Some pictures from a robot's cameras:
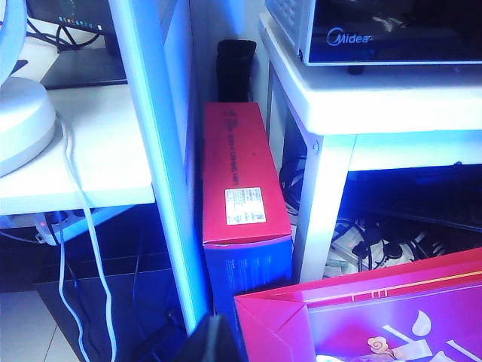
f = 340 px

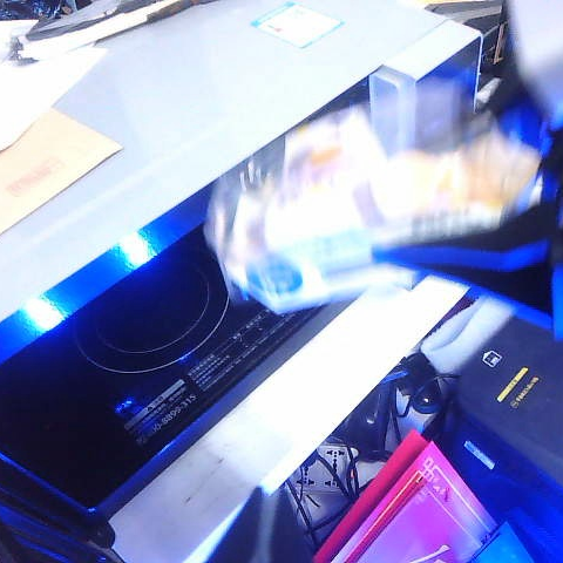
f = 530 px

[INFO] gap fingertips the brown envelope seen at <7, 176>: 33cm.
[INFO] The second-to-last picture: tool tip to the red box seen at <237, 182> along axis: 36cm.
